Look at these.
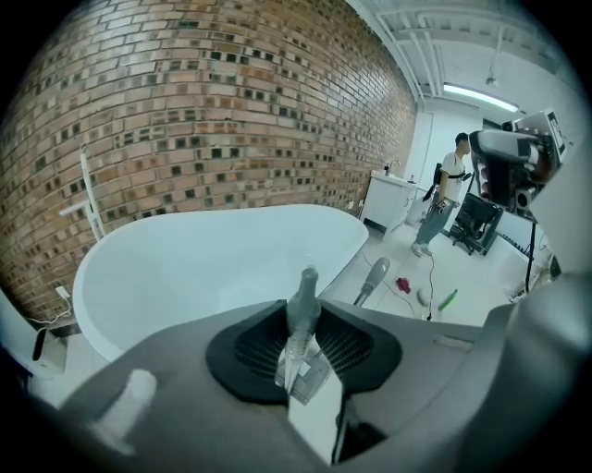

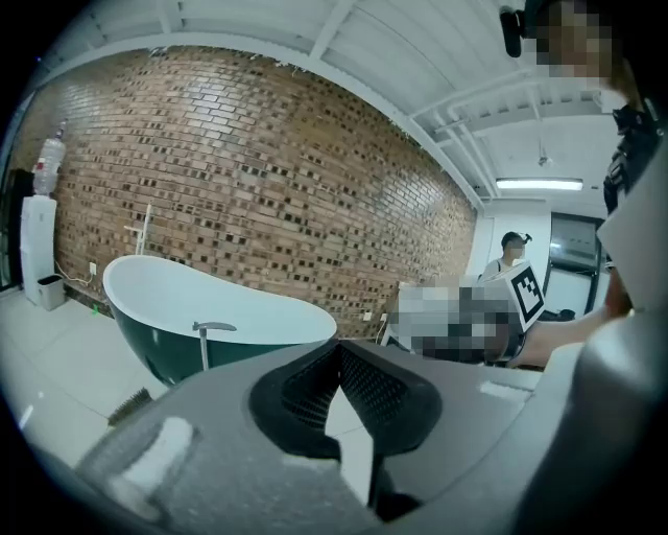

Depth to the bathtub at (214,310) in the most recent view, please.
About 89.7 centimetres.
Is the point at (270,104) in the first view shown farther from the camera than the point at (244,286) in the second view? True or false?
False.
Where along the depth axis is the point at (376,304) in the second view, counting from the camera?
About 161.8 centimetres.
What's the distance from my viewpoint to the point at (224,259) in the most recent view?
About 95.6 centimetres.
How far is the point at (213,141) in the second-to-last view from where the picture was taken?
About 51.9 centimetres.
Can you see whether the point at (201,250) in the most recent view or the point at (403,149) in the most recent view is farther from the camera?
The point at (403,149) in the most recent view.
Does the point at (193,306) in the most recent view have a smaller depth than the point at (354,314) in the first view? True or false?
False.
